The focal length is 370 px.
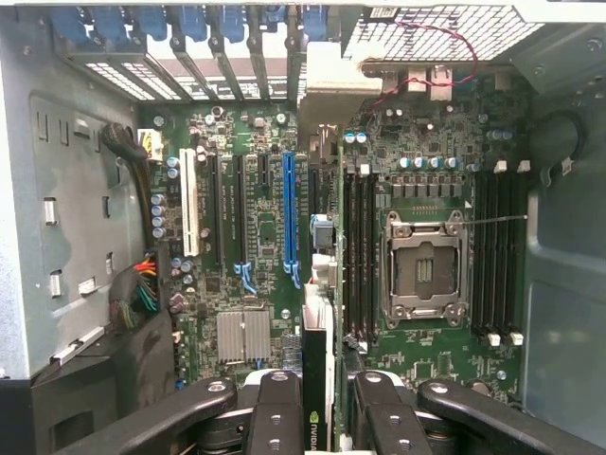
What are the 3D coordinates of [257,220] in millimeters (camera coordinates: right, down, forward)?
(-38, -10, 313)

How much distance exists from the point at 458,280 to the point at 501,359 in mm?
87

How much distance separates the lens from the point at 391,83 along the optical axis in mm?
294

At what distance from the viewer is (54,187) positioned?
19.5cm

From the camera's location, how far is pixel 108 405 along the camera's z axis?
0.664 ft

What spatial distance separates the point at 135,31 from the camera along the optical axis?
190mm

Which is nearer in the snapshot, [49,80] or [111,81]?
[49,80]

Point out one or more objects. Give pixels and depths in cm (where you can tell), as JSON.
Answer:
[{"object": "motherboard", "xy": [255, 237], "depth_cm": 31.5}, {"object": "gpu", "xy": [318, 379]}, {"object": "CPU socket", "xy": [422, 271], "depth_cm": 32.1}]

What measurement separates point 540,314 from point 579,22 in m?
0.225

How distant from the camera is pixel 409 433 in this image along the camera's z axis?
0.078 meters

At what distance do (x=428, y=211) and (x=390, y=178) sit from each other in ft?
0.143

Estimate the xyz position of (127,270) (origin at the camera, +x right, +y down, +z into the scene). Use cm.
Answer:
(-12.4, 2.7, 26.3)

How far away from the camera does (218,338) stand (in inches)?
12.44

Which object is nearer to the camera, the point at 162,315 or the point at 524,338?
the point at 162,315

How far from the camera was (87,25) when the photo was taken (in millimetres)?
187

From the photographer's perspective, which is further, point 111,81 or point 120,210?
point 120,210

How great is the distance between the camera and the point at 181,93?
0.915ft

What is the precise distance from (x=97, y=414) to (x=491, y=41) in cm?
32.2
